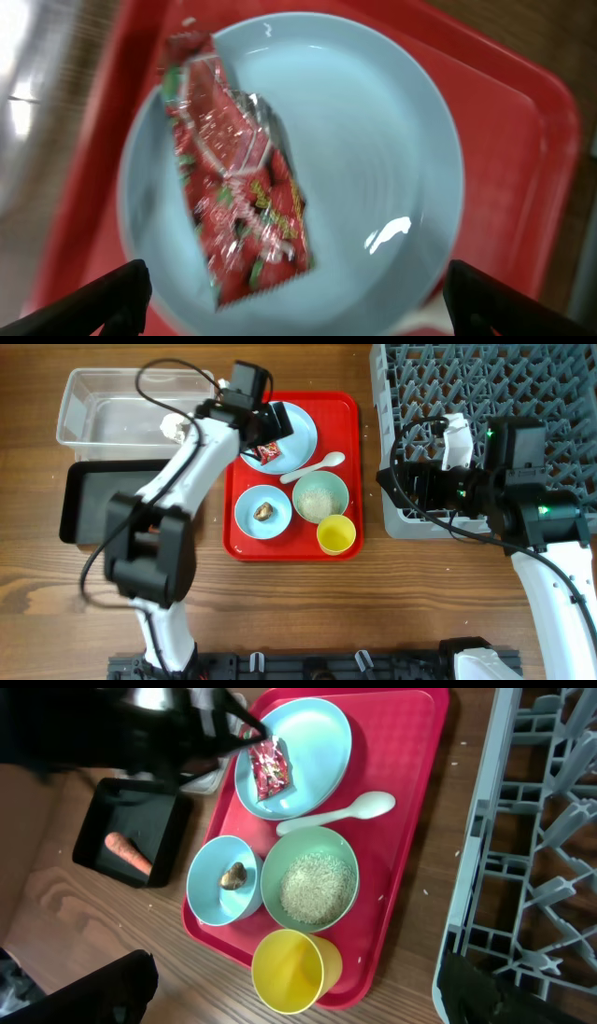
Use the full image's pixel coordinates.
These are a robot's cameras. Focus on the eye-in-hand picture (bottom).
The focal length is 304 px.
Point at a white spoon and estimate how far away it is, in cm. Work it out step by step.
Position in the image: (340, 814)
Endpoints: (276, 828), (395, 798)
Apparent size = √((395 − 276)² + (828 − 798)²) = 123 px
True size ≈ 15.8 cm
Depth = focal length × true size / apparent size = 304 × 15.8 / 123 = 39.1 cm
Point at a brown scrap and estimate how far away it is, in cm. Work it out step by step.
Position in the image: (234, 878)
Endpoints: (224, 888), (244, 868)
Apparent size = √((244 − 224)² + (888 − 868)²) = 28 px
True size ≈ 3.8 cm
Depth = focal length × true size / apparent size = 304 × 3.8 / 28 = 41.3 cm
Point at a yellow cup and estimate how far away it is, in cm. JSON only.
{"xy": [297, 970], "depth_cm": 34.2}
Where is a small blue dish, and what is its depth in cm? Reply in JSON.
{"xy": [210, 898], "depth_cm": 43.3}
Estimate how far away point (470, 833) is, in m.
0.221
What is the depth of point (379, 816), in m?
0.359
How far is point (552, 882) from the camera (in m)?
0.207
